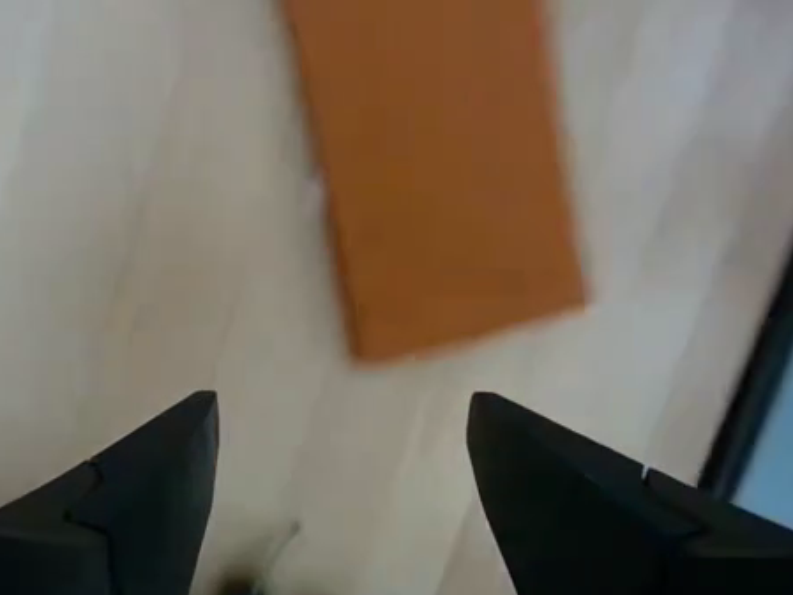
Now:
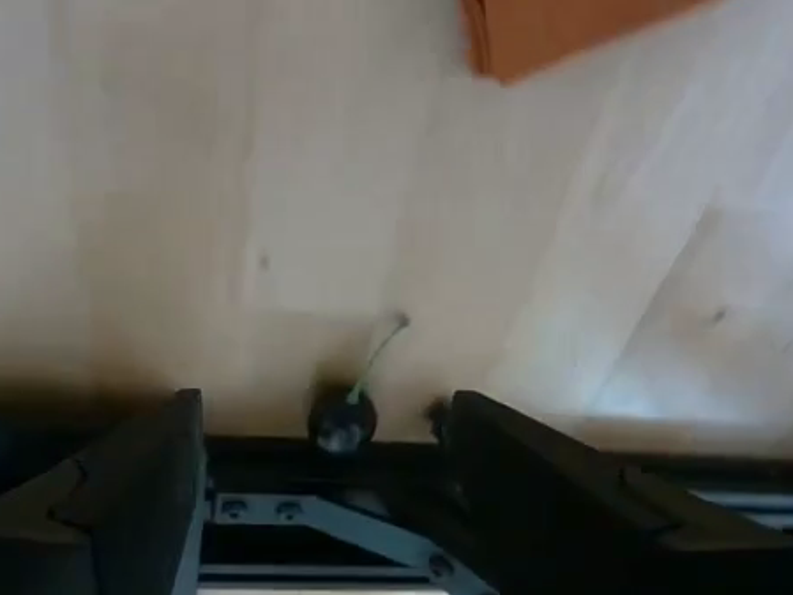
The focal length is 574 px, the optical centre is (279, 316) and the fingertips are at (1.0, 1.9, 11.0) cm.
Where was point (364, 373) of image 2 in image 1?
[265, 572]
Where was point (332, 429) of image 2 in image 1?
out of view
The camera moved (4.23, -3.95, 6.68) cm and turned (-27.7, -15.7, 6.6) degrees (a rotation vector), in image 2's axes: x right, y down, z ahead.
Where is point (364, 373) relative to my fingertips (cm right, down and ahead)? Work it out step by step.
Match in image 1: (265, 572)
Lens distortion: small
Corrected for the turn = (265, 572) rotated by (27.7, 15.7, -6.6) degrees = (435, 273)
Parallax in y = 273 - 373 = -100 px
Pixels from centre = 273 - 316 = -43 px
Depth = (focal length * move down - pixels from centre * move ahead) / parallax = (574 * (-3.95) - (-43) * 6.68) / (-100) = (-2267.3 - (-287.24)) / (-100) = -1980.06 / (-100) = 19.8 cm
Right of the camera = (x - centre x) * depth / focal length = (364 - 279) * 19.8 / 574 = 2.9 cm
Down from the camera = (y - centre y) * depth / focal length = (373 - 316) * 19.8 / 574 = 2.0 cm
From the fingertips = (right, down, depth) - fingertips = (2.9, 2.0, 19.8) - (1.0, 1.9, 11.0) = (1.9, 0.1, 8.8) cm
If I closed now, would that point be between the fingertips? no
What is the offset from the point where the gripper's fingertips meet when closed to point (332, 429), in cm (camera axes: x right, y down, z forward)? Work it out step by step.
Match in image 1: out of view, so can't triangulate
Depth by eye ≈ 20.5 cm
Right of the camera = (x - centre x) * depth / focal length = (332 - 279) * 20.5 / 574 = 1.9 cm
Down from the camera = (y - centre y) * depth / focal length = (429 - 316) * 20.5 / 574 = 4.0 cm
From the fingertips = (right, down, depth) - fingertips = (1.9, 4.0, 20.5) - (1.0, 1.9, 11.0) = (0.9, 2.1, 9.5) cm
If I closed now, would that point be between the fingertips? no
